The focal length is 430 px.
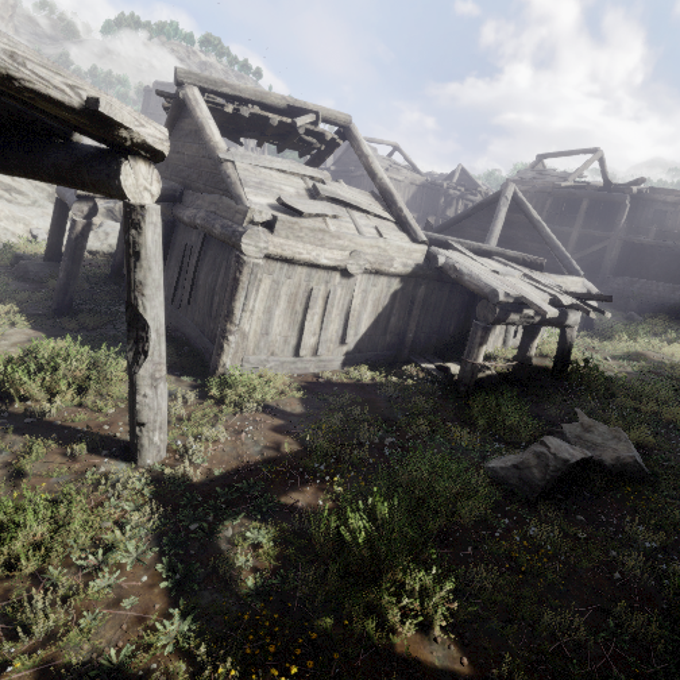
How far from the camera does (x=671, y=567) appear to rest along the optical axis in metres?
5.51

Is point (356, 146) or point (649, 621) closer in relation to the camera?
point (649, 621)

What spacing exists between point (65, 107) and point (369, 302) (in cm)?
734

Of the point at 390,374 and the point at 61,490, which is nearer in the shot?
the point at 61,490

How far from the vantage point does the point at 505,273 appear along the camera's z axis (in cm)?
1075

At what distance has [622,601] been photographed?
4595 mm

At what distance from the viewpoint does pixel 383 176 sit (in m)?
12.0

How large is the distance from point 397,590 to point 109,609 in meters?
2.58

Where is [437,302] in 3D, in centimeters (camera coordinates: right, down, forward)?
(274, -107, 1189)

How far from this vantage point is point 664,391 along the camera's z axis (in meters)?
11.4

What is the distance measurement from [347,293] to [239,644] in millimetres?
7250

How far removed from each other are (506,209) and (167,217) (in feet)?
43.6

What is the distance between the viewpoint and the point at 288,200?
8801mm

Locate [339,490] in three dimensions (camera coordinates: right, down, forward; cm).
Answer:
(0, 205, 607)

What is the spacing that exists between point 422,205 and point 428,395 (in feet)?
106

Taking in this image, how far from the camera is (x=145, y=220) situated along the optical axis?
509 centimetres

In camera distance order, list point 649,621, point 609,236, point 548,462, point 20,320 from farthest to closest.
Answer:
1. point 609,236
2. point 20,320
3. point 548,462
4. point 649,621

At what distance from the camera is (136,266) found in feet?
17.1

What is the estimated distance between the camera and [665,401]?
11545 millimetres

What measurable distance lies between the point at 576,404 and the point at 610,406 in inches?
29.0

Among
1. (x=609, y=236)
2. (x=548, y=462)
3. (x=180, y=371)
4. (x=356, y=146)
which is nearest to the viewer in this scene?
(x=548, y=462)

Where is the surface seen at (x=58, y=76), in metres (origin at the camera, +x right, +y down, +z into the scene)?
(-2.57, -2.43, 3.93)

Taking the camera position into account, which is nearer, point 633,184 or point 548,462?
point 548,462
